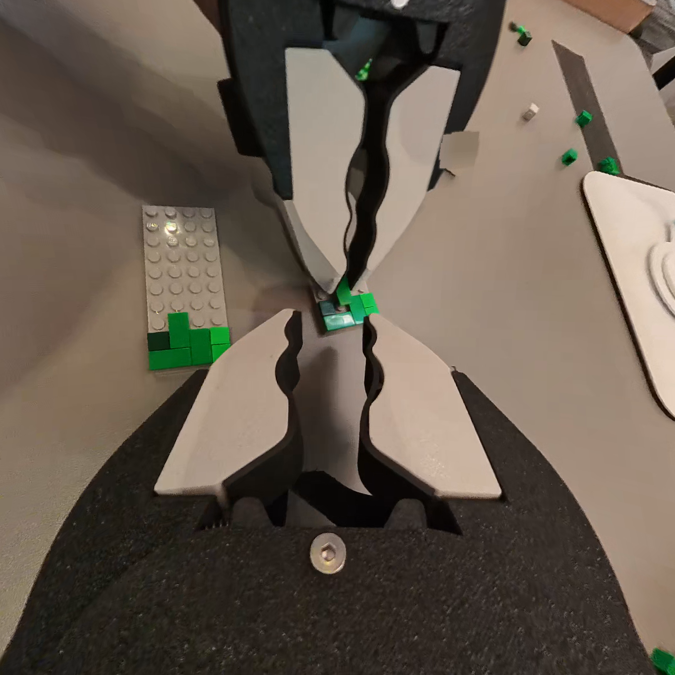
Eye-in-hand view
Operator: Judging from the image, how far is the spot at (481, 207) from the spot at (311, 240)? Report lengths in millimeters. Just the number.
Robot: 168
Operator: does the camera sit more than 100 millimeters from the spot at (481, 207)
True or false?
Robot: true
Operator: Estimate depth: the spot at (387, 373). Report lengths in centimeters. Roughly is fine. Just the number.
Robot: 9
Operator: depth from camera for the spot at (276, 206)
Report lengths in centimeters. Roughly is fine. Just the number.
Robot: 17
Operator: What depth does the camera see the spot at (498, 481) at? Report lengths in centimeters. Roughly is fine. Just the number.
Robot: 6
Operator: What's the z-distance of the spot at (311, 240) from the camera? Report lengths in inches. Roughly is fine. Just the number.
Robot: 5
